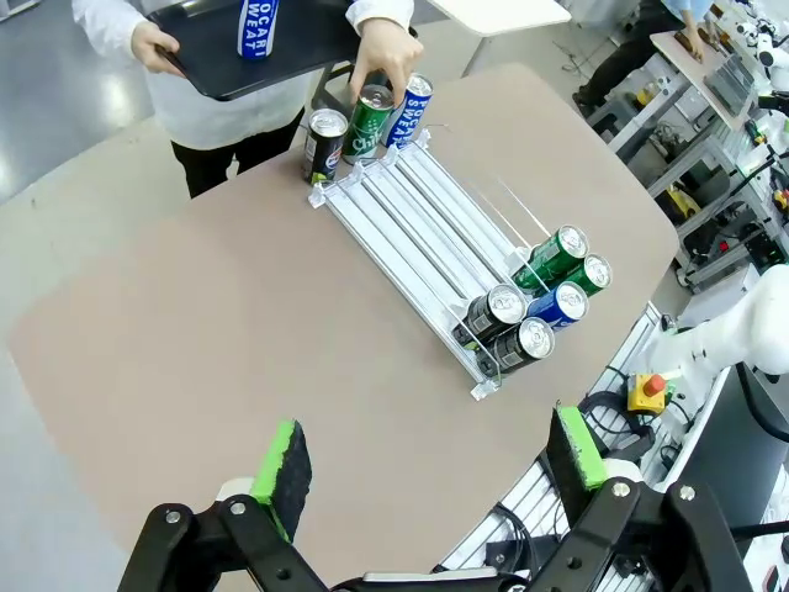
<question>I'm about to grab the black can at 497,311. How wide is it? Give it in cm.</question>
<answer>approx. 5.1 centimetres</answer>
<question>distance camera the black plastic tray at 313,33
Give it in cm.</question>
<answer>approx. 61.1 centimetres</answer>
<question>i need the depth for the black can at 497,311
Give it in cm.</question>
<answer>approx. 51.6 centimetres</answer>
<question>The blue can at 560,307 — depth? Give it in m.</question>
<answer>approx. 0.528 metres</answer>
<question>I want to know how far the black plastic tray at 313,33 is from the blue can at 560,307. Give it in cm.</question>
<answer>approx. 55.0 centimetres</answer>
